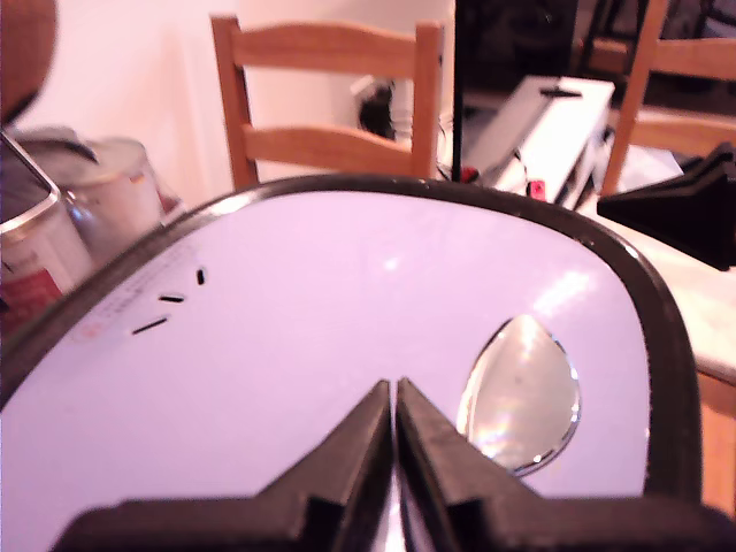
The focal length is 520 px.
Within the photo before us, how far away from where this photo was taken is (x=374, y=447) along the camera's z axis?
0.098 metres

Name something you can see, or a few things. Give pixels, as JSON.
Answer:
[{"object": "shiny teardrop-shaped button", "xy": [520, 395]}]

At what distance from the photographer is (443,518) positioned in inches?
3.03

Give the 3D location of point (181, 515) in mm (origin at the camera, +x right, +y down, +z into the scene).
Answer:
(-21, 26, 56)

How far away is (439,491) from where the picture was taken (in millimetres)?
80

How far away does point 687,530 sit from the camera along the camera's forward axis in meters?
0.052

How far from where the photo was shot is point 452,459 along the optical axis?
8.9 centimetres

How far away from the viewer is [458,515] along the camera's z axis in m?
0.068

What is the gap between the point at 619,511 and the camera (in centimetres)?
5.5

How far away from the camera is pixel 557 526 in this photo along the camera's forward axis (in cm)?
5.3
